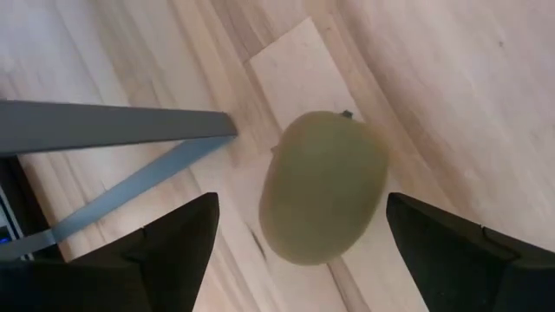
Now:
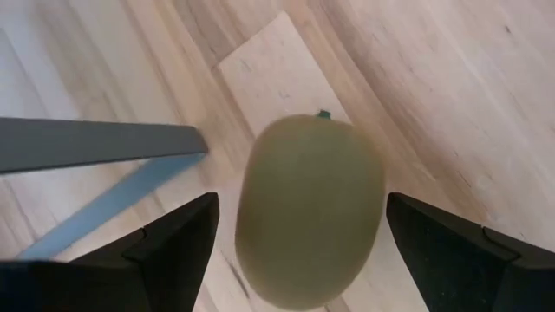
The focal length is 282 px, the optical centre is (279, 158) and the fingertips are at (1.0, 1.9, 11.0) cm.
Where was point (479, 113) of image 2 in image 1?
[471, 114]
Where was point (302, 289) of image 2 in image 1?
[311, 247]
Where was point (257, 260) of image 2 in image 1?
[276, 228]
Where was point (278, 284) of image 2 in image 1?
[293, 243]
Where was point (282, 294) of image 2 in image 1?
[294, 252]
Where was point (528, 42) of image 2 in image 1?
[517, 56]
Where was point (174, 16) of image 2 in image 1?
[213, 15]
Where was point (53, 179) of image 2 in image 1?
[103, 153]
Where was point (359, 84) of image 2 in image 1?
[370, 85]
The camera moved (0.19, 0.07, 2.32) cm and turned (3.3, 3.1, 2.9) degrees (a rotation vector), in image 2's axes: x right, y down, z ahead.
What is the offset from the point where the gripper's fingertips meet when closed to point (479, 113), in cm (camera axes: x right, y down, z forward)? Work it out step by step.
Same point in image 1: (471, 114)
Lens distortion: small
Without the rotation = (471, 114) rotated by (-3.3, -3.1, -2.9) degrees = (446, 123)
Shift in x = 446 - 479 = -33 px
Pixels from centre = 446 - 279 = 167 px
Depth = (focal length * move right - pixels from centre * move ahead) / shift = (282 * 0.19 - 167 * 2.32) / (-33) = (53.58 - 387.44) / (-33) = -333.86 / (-33) = 10.1 cm
Right of the camera = (x - centre x) * depth / focal length = (479 - 279) * 10.1 / 282 = 7.2 cm
Down from the camera = (y - centre y) * depth / focal length = (113 - 158) * 10.1 / 282 = -1.6 cm
Offset = (right, down, depth) - fingertips = (7.2, -1.6, 10.1) - (1.0, 1.9, 11.0) = (6.2, -3.5, -0.9) cm
Would closing now pinch that exact spot? no
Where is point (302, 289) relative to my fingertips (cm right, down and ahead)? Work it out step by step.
Same point in image 1: (311, 247)
Lens distortion: small
Without the rotation = (311, 247) rotated by (-3.3, -3.1, -2.9) degrees = (301, 263)
Shift in y = 263 - 289 = -26 px
Pixels from centre = 263 - 158 = 105 px
Depth = (focal length * move down - pixels from centre * move ahead) / shift = (282 * 0.07 - 105 * 2.32) / (-26) = (19.74 - 243.6) / (-26) = -223.86 / (-26) = 8.6 cm
Right of the camera = (x - centre x) * depth / focal length = (302 - 279) * 8.6 / 282 = 0.7 cm
Down from the camera = (y - centre y) * depth / focal length = (289 - 158) * 8.6 / 282 = 4.0 cm
Offset = (right, down, depth) - fingertips = (0.7, 4.0, 8.6) - (1.0, 1.9, 11.0) = (-0.3, 2.1, -2.4) cm
Would closing now pinch that exact spot? maybe
